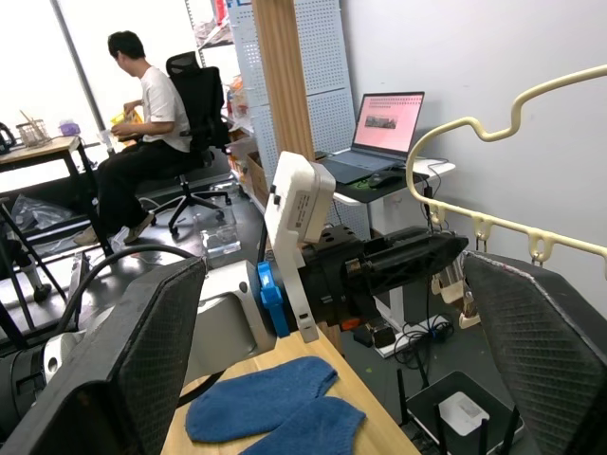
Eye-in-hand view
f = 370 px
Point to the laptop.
(380, 128)
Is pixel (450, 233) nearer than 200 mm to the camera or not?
No
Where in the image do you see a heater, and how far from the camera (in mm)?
Not in this picture
